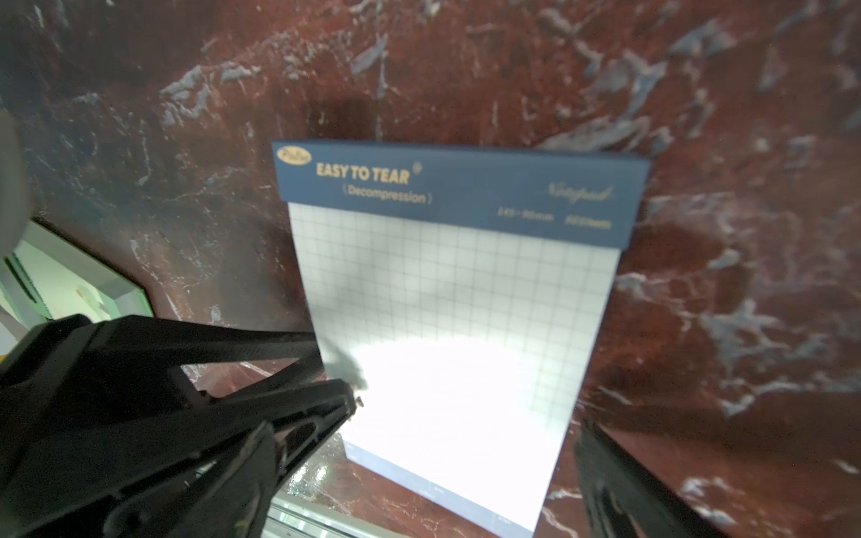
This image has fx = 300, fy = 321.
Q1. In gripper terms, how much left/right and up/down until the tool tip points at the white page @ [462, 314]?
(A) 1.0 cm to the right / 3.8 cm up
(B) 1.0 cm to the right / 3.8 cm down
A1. (A) 1.0 cm to the right / 3.8 cm up

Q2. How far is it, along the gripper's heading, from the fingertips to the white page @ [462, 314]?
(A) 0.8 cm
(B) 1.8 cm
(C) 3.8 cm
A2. (A) 0.8 cm

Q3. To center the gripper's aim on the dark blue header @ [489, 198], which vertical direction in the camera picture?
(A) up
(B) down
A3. (A) up

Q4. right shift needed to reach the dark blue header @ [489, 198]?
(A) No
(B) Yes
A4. (B) Yes

